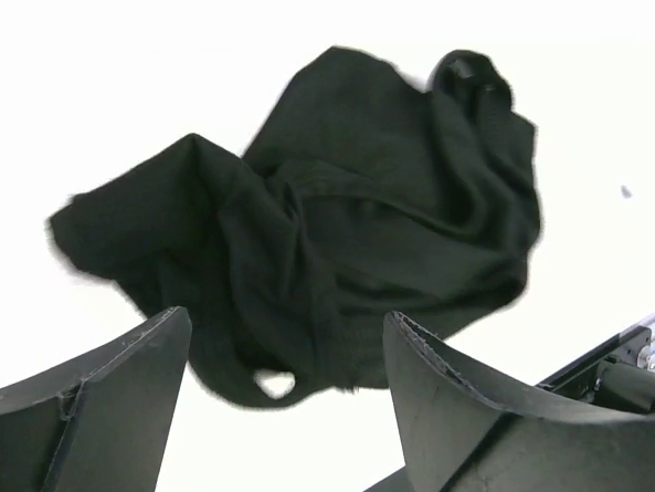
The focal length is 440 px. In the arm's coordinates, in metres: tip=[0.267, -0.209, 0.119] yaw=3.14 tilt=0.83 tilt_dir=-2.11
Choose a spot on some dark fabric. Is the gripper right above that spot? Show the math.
Dark fabric: at (381, 196)
Spot straight below the gripper: (211, 274)
Gap right in the image ≈ 0.087 m
Gap up in the image ≈ 0.039 m
Image right, in the arm's axes = (cos(yaw), sin(yaw)) = (cos(3.14), sin(3.14)) = (-1.000, 0.002)
Image up, in the arm's axes = (-sin(yaw), cos(yaw)) = (-0.002, -1.000)
Move = gap right * image right + gap up * image up = 0.087 * (-1.000, 0.002) + 0.039 * (-0.002, -1.000) = (-0.087, -0.039) m
Goal = tip + move = (0.267, -0.209) + (-0.087, -0.039) = (0.180, -0.248) m
Length of the move = sqrt((-0.087)^2 + (-0.039)^2) = 0.095 m
Lined up (within 0.02 m)? 0.095 >= 0.02, so no
